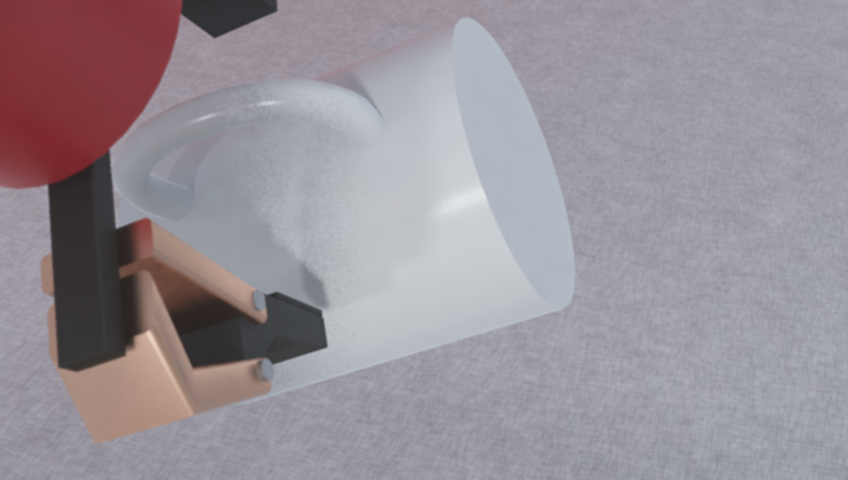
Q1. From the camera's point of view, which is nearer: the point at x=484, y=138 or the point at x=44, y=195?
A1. Should be the point at x=484, y=138.

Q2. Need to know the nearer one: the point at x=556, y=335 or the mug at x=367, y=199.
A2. Going with the mug at x=367, y=199.

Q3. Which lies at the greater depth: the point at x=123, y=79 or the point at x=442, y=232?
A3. That would be the point at x=442, y=232.

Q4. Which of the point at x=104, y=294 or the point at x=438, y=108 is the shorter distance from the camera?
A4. Looks like the point at x=104, y=294.

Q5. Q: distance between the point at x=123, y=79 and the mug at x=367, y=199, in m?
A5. I get 0.094 m.

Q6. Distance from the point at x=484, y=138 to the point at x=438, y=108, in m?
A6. Best guess: 0.017 m.

